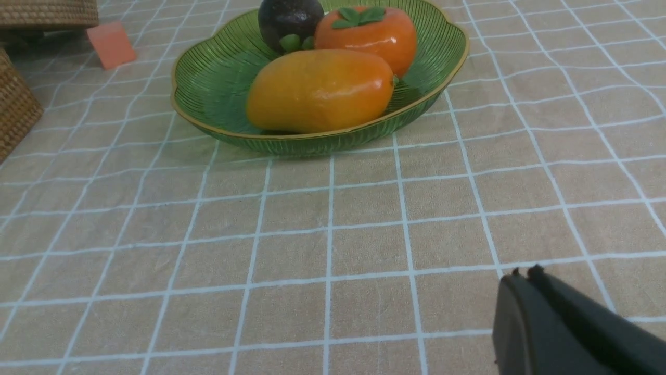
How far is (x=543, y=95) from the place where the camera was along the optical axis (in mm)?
373

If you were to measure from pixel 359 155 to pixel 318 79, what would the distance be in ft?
0.207

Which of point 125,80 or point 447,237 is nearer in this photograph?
point 447,237

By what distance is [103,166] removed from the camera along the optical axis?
1.255 ft

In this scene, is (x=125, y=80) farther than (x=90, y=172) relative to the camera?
Yes

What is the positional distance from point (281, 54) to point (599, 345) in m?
0.418

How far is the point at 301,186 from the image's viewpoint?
0.333 m

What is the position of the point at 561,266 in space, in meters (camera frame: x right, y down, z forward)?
(0.118, 0.038, 0.256)

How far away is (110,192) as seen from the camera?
0.355 metres

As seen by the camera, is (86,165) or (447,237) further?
(86,165)

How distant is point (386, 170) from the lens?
0.334 meters

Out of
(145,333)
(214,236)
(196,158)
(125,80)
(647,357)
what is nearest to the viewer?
(647,357)

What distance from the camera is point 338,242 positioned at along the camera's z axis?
29.0 cm

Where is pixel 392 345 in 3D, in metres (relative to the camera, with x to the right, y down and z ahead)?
(0.025, 0.074, 0.235)

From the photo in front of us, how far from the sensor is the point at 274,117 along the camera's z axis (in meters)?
0.350

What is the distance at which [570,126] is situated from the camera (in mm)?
341

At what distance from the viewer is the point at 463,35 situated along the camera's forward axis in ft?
1.255

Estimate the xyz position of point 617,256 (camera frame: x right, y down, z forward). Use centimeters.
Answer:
(14.7, 3.3, 25.5)

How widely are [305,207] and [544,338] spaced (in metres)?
0.248

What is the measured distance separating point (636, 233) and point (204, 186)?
0.917ft

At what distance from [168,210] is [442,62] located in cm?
25.1

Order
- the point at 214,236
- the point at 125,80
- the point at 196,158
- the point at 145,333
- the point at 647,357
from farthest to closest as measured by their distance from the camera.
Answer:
the point at 125,80, the point at 196,158, the point at 214,236, the point at 145,333, the point at 647,357

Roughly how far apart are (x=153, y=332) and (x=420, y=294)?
148 mm
